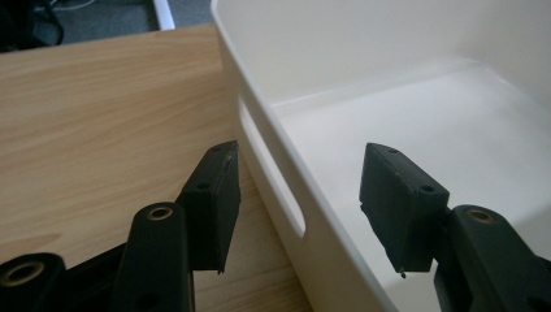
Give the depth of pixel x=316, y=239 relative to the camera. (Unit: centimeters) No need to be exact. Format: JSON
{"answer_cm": 8}

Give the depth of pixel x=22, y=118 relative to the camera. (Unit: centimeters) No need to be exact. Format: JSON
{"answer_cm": 21}

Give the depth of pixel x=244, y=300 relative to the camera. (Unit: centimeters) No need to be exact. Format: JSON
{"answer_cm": 15}

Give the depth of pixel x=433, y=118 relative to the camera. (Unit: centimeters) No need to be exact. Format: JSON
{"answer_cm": 23}

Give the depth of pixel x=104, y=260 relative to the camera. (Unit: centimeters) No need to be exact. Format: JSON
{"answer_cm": 7}

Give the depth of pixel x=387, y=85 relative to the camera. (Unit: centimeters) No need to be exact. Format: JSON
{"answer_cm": 26}

